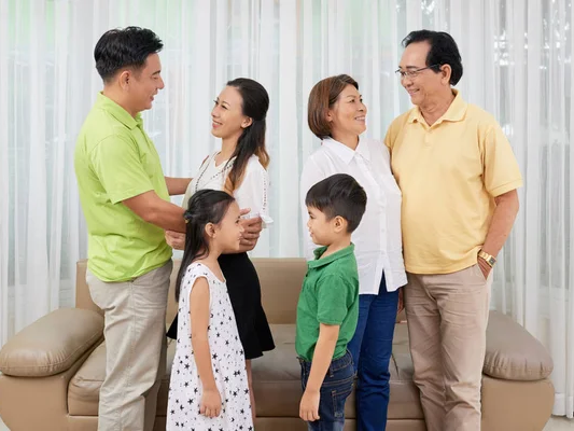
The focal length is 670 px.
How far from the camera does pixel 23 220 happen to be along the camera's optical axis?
333 centimetres

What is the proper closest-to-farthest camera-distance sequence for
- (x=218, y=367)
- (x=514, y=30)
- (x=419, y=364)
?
(x=218, y=367) < (x=419, y=364) < (x=514, y=30)

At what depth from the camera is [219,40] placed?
3300 mm

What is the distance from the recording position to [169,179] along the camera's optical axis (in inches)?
108

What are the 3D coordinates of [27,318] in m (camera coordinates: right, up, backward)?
(-1.29, -0.51, -3.34)

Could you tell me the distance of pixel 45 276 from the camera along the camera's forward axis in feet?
10.9

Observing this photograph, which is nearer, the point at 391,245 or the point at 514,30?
the point at 391,245

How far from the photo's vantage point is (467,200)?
2.35 meters

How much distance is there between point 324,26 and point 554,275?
166cm

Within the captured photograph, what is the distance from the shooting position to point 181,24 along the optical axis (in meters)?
3.33

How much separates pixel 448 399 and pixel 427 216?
0.70 metres

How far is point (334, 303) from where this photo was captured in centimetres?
198

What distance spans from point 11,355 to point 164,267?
79 cm

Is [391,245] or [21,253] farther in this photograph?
[21,253]

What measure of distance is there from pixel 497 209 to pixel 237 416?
1.13 meters

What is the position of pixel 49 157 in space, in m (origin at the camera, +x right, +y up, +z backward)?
(-1.19, 0.29, -3.37)

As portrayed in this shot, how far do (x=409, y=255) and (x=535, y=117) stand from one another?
1.26 m

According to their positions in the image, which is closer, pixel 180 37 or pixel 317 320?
pixel 317 320

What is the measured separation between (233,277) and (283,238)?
1193 millimetres

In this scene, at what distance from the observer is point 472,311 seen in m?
2.37

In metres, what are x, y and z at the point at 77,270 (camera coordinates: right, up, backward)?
(-1.00, -0.26, -3.19)

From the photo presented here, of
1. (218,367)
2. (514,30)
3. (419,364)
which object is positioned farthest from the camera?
(514,30)

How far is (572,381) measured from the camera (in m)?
3.21
